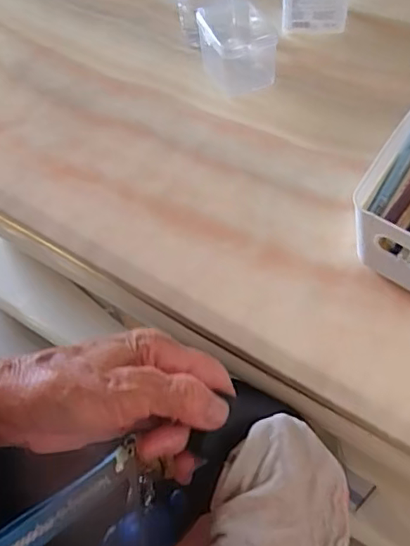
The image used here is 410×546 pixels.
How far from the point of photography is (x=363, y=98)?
0.559 meters

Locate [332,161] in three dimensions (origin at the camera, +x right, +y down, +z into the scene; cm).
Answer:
(12.3, -10.7, 51.7)

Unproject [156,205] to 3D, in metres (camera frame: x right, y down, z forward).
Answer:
(-0.044, -0.063, 0.510)

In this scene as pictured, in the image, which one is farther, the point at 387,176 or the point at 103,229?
the point at 103,229

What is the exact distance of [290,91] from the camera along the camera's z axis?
570 millimetres

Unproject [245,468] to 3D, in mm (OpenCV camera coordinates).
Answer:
(22, 99, 294)

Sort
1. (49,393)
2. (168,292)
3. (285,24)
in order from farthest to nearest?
(285,24) > (168,292) > (49,393)

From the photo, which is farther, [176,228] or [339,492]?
[176,228]

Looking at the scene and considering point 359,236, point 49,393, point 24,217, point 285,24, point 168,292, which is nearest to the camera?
point 49,393

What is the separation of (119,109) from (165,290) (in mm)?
232

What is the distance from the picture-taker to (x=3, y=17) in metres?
0.689

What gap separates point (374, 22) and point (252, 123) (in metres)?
0.240

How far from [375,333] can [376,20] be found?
42.6 centimetres

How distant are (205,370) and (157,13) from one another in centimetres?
51.4

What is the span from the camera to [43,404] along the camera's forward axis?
0.943 ft

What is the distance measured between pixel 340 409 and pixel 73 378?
0.696 ft

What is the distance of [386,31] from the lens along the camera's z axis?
0.628m

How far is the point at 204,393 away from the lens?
30.4 centimetres

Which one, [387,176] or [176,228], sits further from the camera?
[176,228]

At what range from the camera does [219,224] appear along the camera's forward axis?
492mm

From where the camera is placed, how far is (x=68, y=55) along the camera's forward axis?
2.114 feet

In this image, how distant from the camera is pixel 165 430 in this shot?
12.35 inches

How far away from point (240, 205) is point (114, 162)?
0.451 feet
